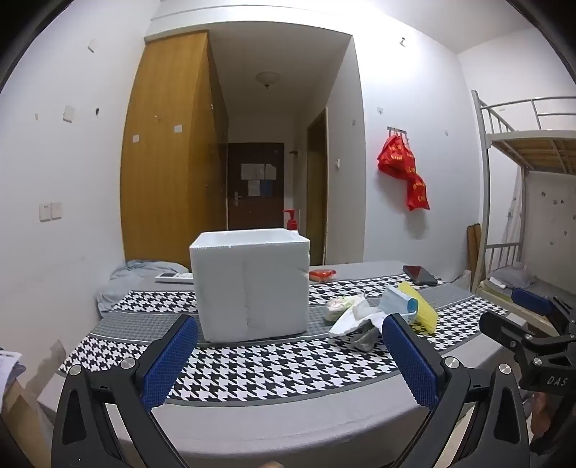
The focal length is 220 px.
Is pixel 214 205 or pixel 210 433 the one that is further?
pixel 214 205

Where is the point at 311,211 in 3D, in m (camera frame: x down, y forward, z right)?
(-0.542, 3.055, 0.309)

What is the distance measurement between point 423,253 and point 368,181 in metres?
0.855

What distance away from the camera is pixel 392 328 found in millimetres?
98

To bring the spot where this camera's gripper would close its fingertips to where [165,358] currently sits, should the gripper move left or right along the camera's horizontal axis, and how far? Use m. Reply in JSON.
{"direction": "left", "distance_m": 0.051}

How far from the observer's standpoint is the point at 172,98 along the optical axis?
120.3 cm

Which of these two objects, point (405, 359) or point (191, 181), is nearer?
point (405, 359)

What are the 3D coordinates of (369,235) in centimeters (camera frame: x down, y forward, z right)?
(-11.7, 159.4, 60.0)

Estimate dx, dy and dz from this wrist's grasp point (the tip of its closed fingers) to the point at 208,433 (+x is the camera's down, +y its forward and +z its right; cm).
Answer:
(15.8, 3.2, -8.5)

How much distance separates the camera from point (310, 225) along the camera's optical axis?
3106 millimetres

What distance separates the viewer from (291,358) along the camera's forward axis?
1.000 ft

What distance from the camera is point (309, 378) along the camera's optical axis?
26.1 cm

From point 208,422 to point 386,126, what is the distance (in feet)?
6.271

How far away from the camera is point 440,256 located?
5.841 feet

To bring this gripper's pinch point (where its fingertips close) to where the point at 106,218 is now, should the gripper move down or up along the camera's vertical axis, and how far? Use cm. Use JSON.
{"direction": "up", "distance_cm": 25.7}

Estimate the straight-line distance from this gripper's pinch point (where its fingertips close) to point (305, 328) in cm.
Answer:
25.9

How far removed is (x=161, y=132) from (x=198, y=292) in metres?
1.553

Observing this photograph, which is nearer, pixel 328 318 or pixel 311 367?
pixel 311 367

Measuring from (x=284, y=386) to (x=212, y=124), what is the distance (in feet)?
8.466

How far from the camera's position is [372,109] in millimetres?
1384

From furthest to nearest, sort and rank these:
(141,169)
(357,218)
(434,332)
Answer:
(357,218)
(141,169)
(434,332)

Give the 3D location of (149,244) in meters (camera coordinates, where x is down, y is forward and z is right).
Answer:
(-0.049, 1.426, -1.047)

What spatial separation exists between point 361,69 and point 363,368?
1.995m

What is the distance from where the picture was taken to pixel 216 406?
0.669 ft

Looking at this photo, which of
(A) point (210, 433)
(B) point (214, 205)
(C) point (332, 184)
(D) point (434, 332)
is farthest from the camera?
(B) point (214, 205)

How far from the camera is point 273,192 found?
4.003 m

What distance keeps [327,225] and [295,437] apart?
2271 millimetres
